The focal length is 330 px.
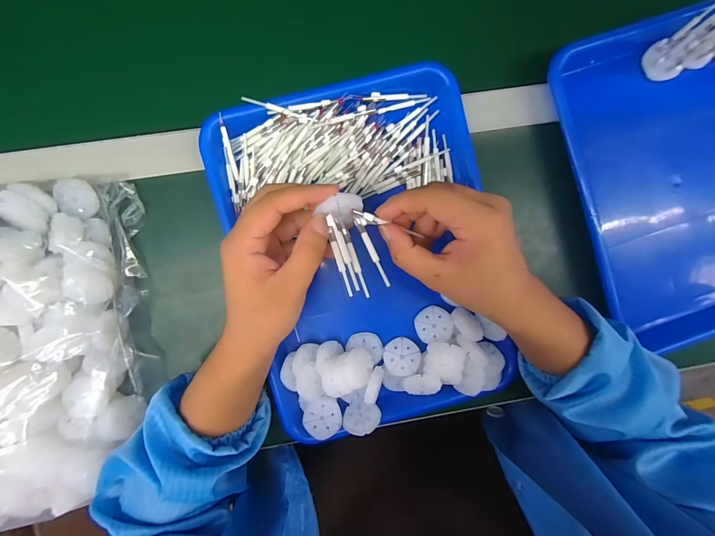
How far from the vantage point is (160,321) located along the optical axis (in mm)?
345

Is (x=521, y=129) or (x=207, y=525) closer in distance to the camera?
(x=207, y=525)

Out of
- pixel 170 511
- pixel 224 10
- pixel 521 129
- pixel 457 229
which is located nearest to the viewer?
pixel 457 229

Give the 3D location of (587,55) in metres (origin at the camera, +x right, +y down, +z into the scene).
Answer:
(0.232, -0.214, 0.336)

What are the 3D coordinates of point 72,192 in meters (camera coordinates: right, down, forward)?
(-0.264, -0.070, 0.310)

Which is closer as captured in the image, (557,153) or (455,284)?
(455,284)

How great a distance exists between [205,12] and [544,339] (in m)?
0.805

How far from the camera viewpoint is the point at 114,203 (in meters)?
0.320

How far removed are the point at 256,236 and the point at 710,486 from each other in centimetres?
39.8

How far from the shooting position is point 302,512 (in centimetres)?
25.6

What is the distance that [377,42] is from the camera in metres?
0.719

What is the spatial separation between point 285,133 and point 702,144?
1.519 ft

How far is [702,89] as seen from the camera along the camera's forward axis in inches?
14.40

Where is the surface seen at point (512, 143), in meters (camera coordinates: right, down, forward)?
(0.167, -0.134, 0.359)

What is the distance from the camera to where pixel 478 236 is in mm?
236

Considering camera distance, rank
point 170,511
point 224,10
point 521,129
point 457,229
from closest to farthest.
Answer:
point 457,229, point 170,511, point 521,129, point 224,10

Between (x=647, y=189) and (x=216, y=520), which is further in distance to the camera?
(x=647, y=189)

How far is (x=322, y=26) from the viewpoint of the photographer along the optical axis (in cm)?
70.0

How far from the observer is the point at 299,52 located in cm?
72.4

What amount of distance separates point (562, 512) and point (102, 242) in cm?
43.8

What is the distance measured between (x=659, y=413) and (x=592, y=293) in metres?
0.122

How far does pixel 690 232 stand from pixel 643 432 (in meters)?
0.246

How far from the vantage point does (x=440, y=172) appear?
0.342 m
